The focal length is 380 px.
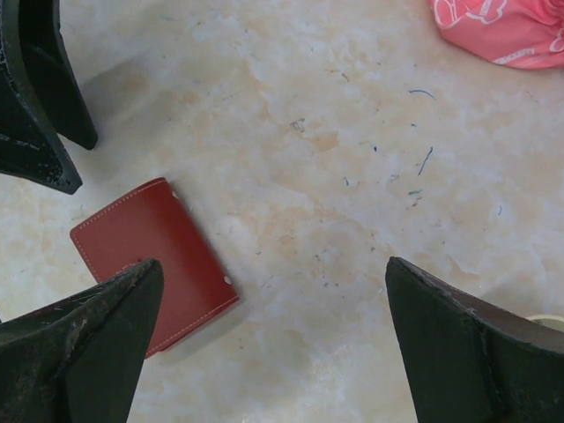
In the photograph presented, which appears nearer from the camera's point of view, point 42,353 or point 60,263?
point 42,353

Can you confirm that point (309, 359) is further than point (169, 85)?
No

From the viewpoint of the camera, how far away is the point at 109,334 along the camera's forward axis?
10.1 cm

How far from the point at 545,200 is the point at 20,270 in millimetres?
399

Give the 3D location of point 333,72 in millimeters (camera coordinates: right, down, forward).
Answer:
(41, -109, 301)

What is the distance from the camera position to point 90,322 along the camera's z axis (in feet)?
0.298

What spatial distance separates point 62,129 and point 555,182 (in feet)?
1.217

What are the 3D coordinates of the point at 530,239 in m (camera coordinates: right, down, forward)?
(0.185, 0.021, 0.279)

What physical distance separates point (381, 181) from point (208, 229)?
0.442 feet

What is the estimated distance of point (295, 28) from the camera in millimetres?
307

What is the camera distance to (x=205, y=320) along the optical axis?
0.254 meters

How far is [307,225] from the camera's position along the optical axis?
0.284 meters

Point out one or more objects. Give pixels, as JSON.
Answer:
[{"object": "holder", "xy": [157, 256]}, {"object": "beige tray", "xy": [558, 324]}]

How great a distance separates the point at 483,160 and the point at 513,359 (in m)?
0.255

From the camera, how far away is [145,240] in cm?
26.2

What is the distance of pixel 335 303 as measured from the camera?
27.6 centimetres

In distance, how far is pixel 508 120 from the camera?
11.51 inches

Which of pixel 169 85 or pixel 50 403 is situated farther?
pixel 169 85
